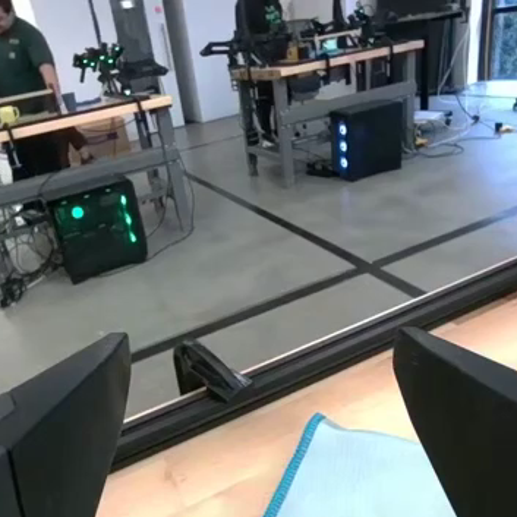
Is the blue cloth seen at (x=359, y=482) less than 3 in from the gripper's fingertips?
nope

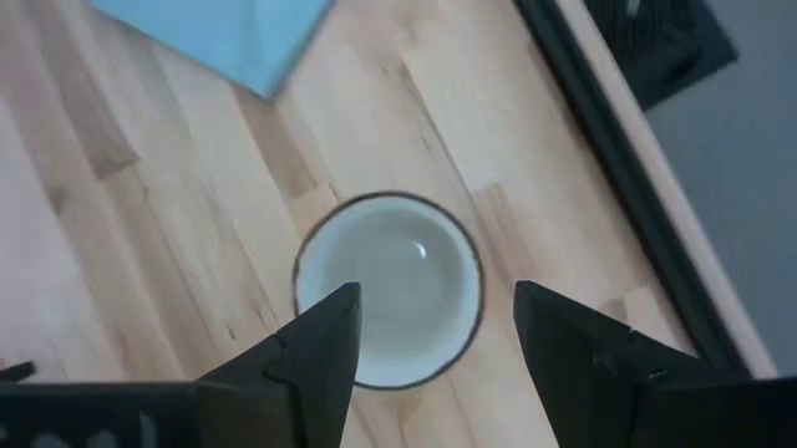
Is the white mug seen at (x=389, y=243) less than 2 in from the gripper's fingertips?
nope

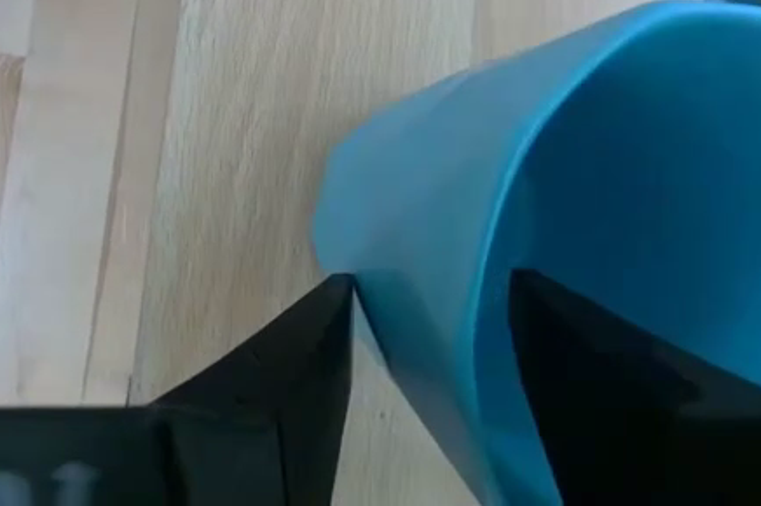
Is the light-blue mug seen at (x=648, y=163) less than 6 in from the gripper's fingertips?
yep

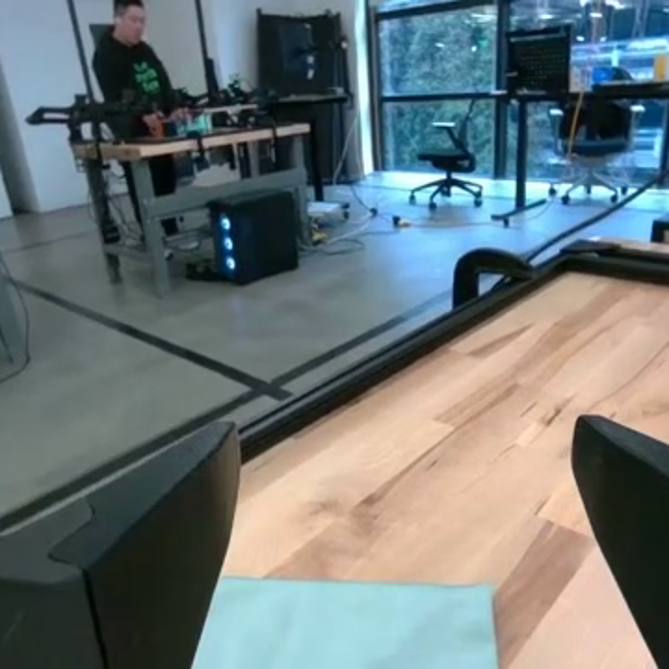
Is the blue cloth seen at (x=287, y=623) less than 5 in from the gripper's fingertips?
nope

